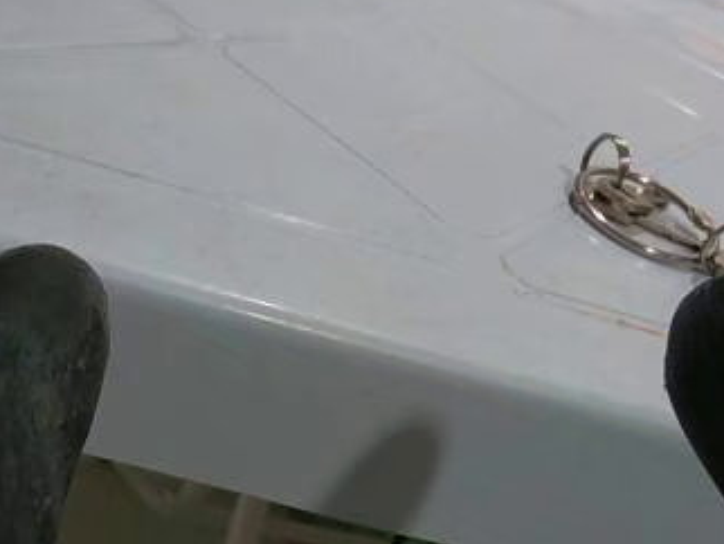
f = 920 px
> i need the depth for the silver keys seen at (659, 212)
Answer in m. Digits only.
0.264
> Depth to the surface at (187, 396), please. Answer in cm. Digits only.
16.0
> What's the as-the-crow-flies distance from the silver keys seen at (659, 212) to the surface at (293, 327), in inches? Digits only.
5.7
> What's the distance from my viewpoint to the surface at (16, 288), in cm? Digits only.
8.3
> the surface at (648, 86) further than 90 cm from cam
No
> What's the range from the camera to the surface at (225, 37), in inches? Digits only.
11.2
